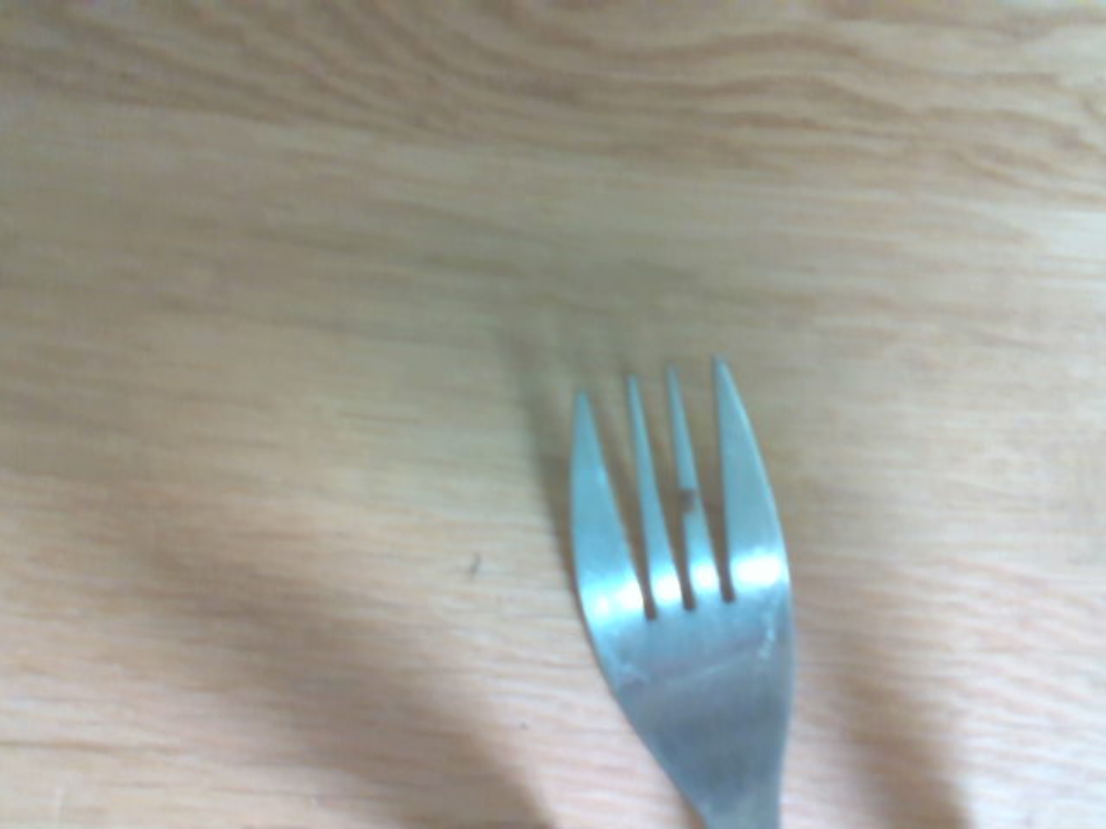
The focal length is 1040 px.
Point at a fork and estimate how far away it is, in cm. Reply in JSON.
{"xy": [697, 651], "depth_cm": 14.3}
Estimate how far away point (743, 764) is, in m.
0.142
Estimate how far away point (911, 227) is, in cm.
14.4
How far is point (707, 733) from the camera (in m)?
0.142
